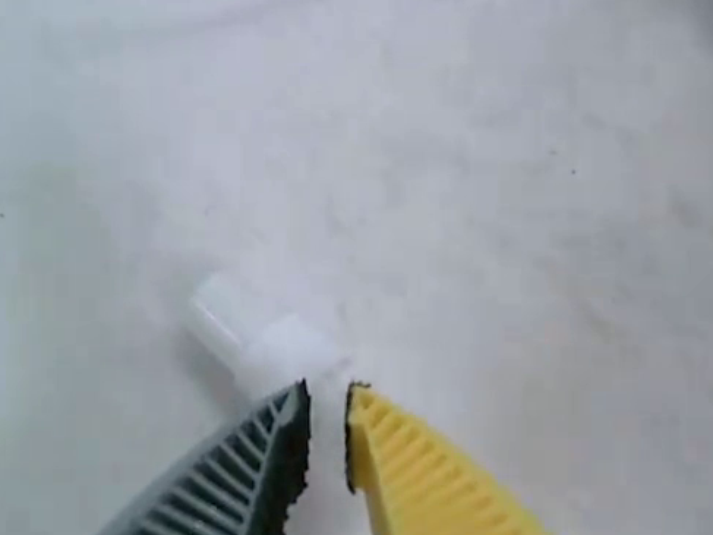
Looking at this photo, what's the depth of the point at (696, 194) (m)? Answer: Somewhere near 0.153m.
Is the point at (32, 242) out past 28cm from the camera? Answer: no
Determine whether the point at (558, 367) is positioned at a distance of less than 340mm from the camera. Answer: yes
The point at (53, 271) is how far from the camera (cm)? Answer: Somewhere near 18.6cm.
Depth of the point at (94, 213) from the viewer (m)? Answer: 0.187m.
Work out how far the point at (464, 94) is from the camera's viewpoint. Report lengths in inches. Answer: That's 6.7in.
